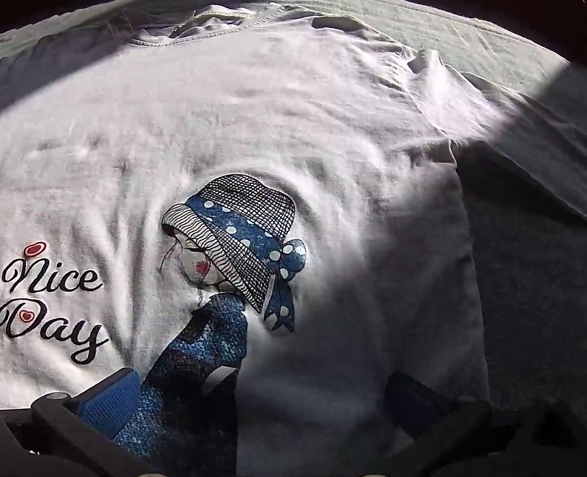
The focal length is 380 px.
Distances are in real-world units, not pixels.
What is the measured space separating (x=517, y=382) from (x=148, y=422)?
16.2cm

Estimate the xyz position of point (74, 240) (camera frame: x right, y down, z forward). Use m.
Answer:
(-0.111, -0.002, 0.171)

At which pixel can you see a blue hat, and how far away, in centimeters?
[237, 253], 16.7 centimeters

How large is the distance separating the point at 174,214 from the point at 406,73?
22.7cm

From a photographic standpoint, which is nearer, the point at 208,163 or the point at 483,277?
the point at 483,277

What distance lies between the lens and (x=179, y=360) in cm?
13.9

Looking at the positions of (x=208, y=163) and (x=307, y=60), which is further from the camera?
(x=307, y=60)

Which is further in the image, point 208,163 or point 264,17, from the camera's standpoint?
point 264,17

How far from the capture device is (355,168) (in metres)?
0.205

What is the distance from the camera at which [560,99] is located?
1.078ft

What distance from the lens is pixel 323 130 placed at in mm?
222

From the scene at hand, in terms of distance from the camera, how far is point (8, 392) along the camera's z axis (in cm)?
12.2

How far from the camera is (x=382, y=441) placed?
128 mm

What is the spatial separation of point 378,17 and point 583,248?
0.334 metres

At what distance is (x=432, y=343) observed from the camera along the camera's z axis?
0.152 metres

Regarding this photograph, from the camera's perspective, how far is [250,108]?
23.3cm

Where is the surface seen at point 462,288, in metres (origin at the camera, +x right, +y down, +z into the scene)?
(0.081, 0.022, 0.166)

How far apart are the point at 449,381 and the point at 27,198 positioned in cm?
24.7
